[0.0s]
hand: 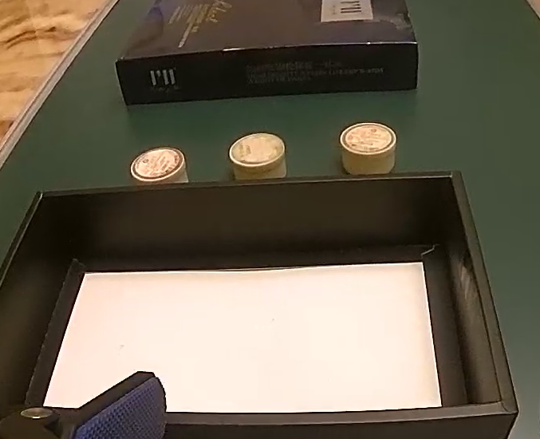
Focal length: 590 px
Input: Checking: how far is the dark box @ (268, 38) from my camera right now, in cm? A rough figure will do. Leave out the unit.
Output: 52
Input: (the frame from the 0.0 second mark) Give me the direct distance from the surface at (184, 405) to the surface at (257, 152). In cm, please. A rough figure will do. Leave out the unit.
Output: 20
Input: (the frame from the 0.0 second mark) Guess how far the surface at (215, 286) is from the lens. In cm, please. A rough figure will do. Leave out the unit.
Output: 37
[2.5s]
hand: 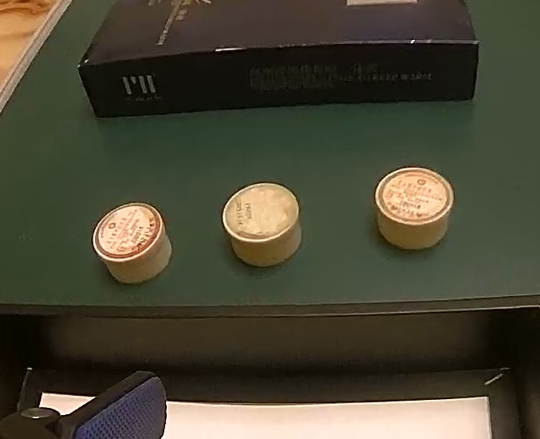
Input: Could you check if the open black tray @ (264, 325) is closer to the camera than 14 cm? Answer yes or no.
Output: No.
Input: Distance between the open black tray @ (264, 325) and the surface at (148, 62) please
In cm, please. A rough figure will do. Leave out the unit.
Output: 23
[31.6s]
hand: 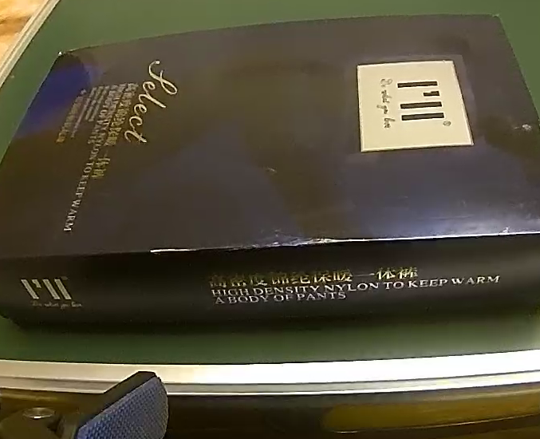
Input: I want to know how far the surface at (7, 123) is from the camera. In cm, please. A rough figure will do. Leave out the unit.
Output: 42
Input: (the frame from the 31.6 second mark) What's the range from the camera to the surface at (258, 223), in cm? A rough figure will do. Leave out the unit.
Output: 24
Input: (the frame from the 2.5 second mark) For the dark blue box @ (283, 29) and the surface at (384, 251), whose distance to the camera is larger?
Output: dark blue box @ (283, 29)
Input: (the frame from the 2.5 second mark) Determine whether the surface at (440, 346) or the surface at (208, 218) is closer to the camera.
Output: surface at (440, 346)
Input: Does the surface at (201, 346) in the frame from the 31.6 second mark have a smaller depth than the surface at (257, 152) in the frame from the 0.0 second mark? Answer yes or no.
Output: Yes.
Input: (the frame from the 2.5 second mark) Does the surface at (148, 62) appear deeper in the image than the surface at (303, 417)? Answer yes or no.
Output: Yes.
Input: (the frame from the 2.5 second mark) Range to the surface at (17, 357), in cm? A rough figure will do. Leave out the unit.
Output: 29
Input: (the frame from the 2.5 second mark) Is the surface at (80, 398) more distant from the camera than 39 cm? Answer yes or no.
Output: No.
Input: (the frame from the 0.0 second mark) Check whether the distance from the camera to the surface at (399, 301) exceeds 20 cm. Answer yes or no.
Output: Yes.
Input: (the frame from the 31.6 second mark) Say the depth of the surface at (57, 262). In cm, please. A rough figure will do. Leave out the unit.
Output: 25
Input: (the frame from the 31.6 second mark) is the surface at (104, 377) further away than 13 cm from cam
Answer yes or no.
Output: Yes.
